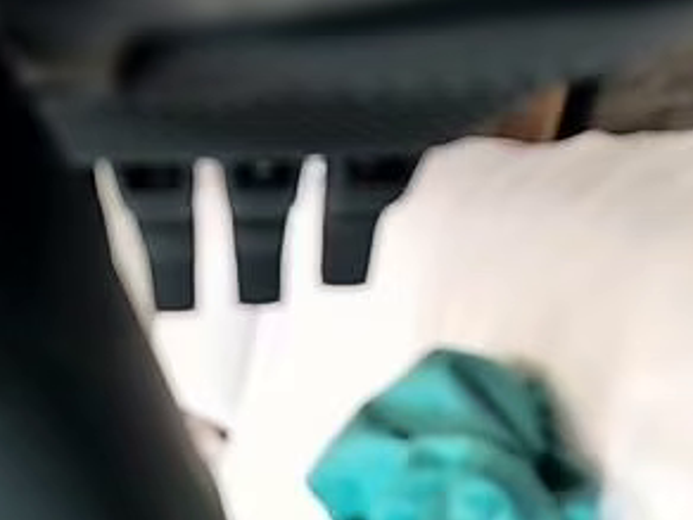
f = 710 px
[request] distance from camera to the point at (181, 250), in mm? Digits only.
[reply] 165
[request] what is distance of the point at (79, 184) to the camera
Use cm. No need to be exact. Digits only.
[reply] 6
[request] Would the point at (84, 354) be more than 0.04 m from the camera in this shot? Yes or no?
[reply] Yes
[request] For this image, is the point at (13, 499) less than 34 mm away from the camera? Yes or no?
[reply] No
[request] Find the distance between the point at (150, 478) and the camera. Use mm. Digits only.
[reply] 62
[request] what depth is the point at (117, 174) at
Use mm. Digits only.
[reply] 137
